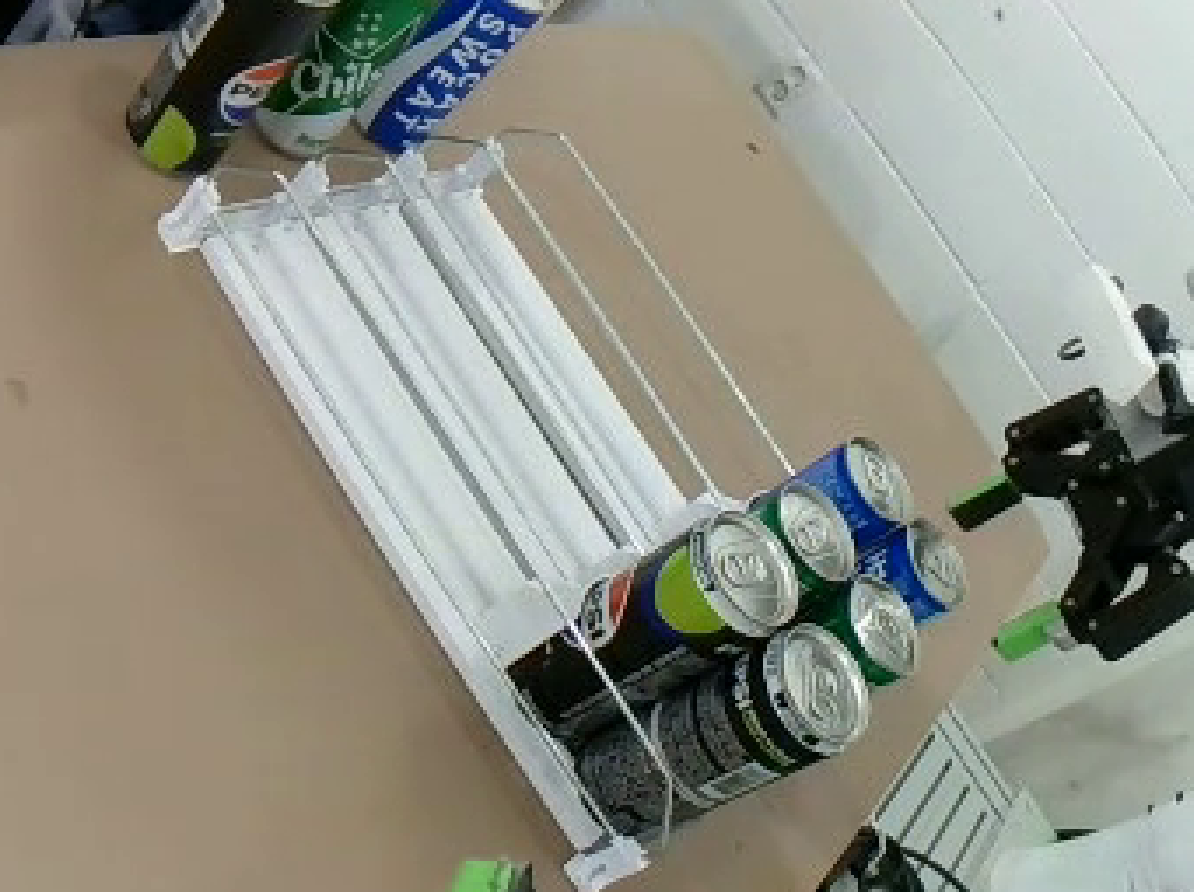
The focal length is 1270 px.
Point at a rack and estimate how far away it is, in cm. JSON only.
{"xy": [516, 459], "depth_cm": 66.0}
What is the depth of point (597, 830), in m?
0.57
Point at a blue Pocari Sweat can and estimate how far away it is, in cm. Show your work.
Pixel: (856, 470)
Opposite edges: (828, 453), (894, 526)
Span in the image = sqrt((894 - 828)^2 + (526 - 453)^2) = 98 px
Actual span ≈ 4.9 cm
Distance from the camera = focal length * actual span / span in the image = 1270 * 4.9 / 98 = 63.5 cm
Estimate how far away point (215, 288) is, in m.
0.57
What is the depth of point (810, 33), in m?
2.13
